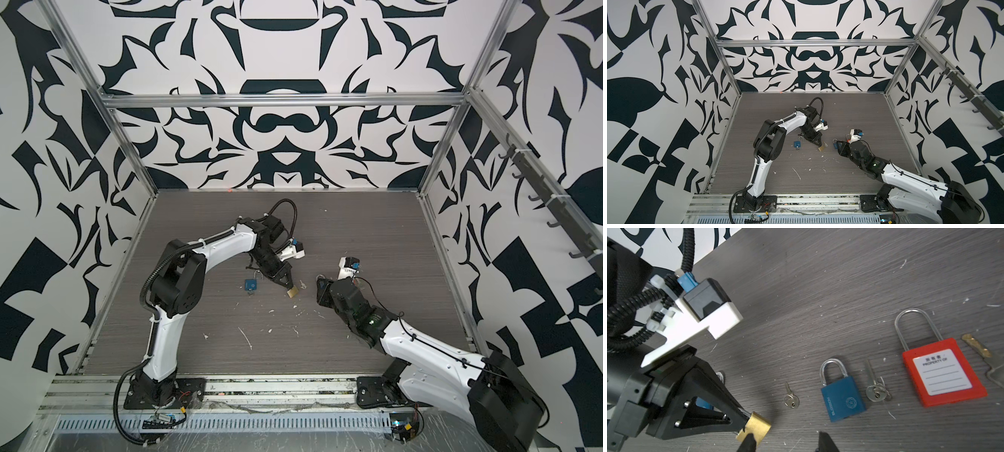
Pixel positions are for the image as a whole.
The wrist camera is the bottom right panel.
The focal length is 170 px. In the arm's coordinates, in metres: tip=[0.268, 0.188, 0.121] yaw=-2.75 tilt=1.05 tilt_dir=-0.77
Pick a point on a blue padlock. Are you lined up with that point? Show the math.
Blue padlock: at (842, 398)
Where the gripper would land if it went straight down: (847, 437)
Offset right in the image ≈ 0.004 m
Offset up in the image ≈ 0.034 m
Image right, in the arm's axes = (cos(yaw), sin(yaw)) = (cos(-2.75), sin(-2.75)) = (-0.924, -0.382)
Image up, in the arm's axes = (-sin(yaw), cos(yaw)) = (0.382, -0.924)
Move = offset right * image right + offset up * image up = 0.004 * (-0.924, -0.382) + 0.034 * (0.382, -0.924) = (0.009, -0.033) m
New position = tip + move = (0.268, 0.188) + (0.009, -0.033) = (0.277, 0.155) m
Length of the move = sqrt(0.009^2 + (-0.033)^2) = 0.034 m
Lined up (within 0.02 m)? 0.034 >= 0.02, so no
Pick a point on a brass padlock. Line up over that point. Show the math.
Brass padlock: at (756, 426)
Where the gripper would land if it went straight down: (847, 437)
Offset right in the image ≈ -0.090 m
Offset up in the image ≈ 0.011 m
Image right, in the arm's axes = (cos(yaw), sin(yaw)) = (cos(-2.75), sin(-2.75)) = (-0.924, -0.382)
Image up, in the arm's axes = (-sin(yaw), cos(yaw)) = (0.382, -0.924)
Move = offset right * image right + offset up * image up = -0.090 * (-0.924, -0.382) + 0.011 * (0.382, -0.924) = (0.087, 0.024) m
New position = tip + move = (0.268, 0.188) + (0.087, 0.024) = (0.355, 0.212) m
Length of the move = sqrt(0.087^2 + 0.024^2) = 0.090 m
Lined up to begin with (within 0.02 m)? 0.090 >= 0.02, so no
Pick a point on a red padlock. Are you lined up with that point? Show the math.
Red padlock: at (944, 371)
Where the gripper would land if it went straight down: (847, 437)
Offset right in the image ≈ 0.090 m
Offset up in the image ≈ 0.044 m
Image right, in the arm's axes = (cos(yaw), sin(yaw)) = (cos(-2.75), sin(-2.75)) = (-0.924, -0.382)
Image up, in the arm's axes = (-sin(yaw), cos(yaw)) = (0.382, -0.924)
Move = offset right * image right + offset up * image up = 0.090 * (-0.924, -0.382) + 0.044 * (0.382, -0.924) = (-0.066, -0.075) m
New position = tip + move = (0.268, 0.188) + (-0.066, -0.075) = (0.202, 0.113) m
Length of the move = sqrt((-0.066)^2 + (-0.075)^2) = 0.100 m
Lined up (within 0.02 m)? 0.100 >= 0.02, so no
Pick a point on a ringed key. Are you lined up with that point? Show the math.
Ringed key: at (875, 390)
Where the gripper would land if it went straight down: (847, 437)
Offset right in the image ≈ 0.035 m
Offset up in the image ≈ 0.040 m
Image right, in the arm's axes = (cos(yaw), sin(yaw)) = (cos(-2.75), sin(-2.75)) = (-0.924, -0.382)
Image up, in the arm's axes = (-sin(yaw), cos(yaw)) = (0.382, -0.924)
Move = offset right * image right + offset up * image up = 0.035 * (-0.924, -0.382) + 0.040 * (0.382, -0.924) = (-0.017, -0.050) m
New position = tip + move = (0.268, 0.188) + (-0.017, -0.050) = (0.251, 0.138) m
Length of the move = sqrt((-0.017)^2 + (-0.050)^2) = 0.053 m
Lined up (within 0.02 m)? 0.053 >= 0.02, so no
